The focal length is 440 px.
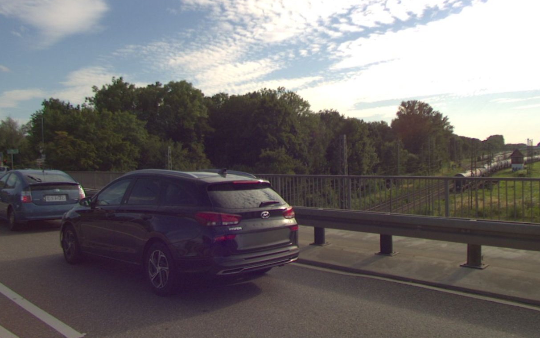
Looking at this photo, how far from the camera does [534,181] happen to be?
799 cm

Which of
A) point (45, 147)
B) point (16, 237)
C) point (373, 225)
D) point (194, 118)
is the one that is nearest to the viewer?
point (373, 225)

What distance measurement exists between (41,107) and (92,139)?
25628 mm

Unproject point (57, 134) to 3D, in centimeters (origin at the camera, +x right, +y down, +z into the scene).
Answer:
(-2769, -441, 5745)

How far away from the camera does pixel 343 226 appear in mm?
7122

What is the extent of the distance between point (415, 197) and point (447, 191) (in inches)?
27.0

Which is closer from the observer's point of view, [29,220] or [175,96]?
[29,220]

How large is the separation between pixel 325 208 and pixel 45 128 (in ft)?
210

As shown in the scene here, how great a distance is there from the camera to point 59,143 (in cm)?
5739

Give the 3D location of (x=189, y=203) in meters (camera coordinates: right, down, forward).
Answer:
(-0.92, 0.38, 5.05)

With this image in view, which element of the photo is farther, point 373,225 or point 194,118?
point 194,118

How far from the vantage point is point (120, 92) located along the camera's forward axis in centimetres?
7739

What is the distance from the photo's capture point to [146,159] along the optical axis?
225ft

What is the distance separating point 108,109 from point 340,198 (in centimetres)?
7340

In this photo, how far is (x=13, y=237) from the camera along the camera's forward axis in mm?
10048

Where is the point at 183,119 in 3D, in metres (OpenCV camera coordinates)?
(-15.18, -8.48, 77.59)

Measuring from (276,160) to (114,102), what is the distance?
31.5 meters

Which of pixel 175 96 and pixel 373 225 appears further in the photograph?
pixel 175 96

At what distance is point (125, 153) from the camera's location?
193 ft

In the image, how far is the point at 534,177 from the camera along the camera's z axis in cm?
795

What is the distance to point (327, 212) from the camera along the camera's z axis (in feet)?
24.1

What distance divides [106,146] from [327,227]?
54.8 m

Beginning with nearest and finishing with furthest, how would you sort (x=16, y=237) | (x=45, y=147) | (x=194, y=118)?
(x=16, y=237)
(x=45, y=147)
(x=194, y=118)
